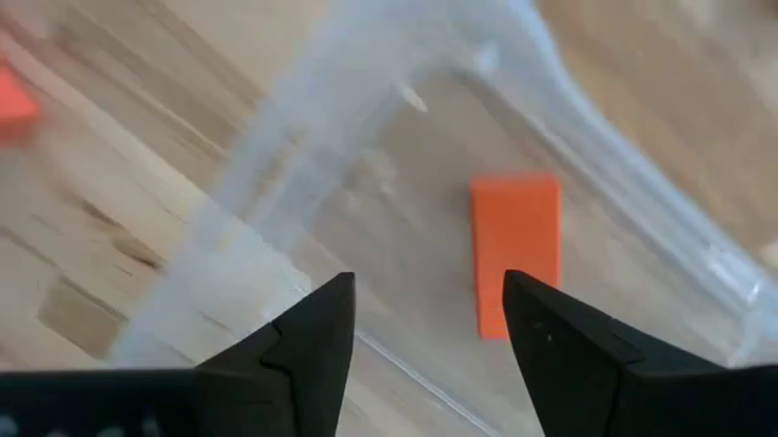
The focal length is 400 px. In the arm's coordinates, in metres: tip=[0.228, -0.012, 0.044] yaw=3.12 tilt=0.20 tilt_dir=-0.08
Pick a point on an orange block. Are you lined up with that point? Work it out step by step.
Orange block: at (514, 253)
Going straight down, the gripper lands at: (450, 219)
Gap right in the image ~ 0.026 m
Gap up in the image ~ -0.010 m
Image right, in the arm's axes = (cos(yaw), sin(yaw)) = (cos(3.12), sin(3.12)) = (-1.000, 0.022)
Image up, in the arm's axes = (-sin(yaw), cos(yaw)) = (-0.022, -1.000)
Move = gap right * image right + gap up * image up = 0.026 * (-1.000, 0.022) + (-0.010) * (-0.022, -1.000) = (-0.026, 0.011) m
Goal = tip + move = (0.228, -0.012) + (-0.026, 0.011) = (0.202, -0.001) m
Distance to move = sqrt((-0.026)**2 + 0.011**2) = 0.028 m
Lined up (within 0.02 m)? 0.028 >= 0.02, so no
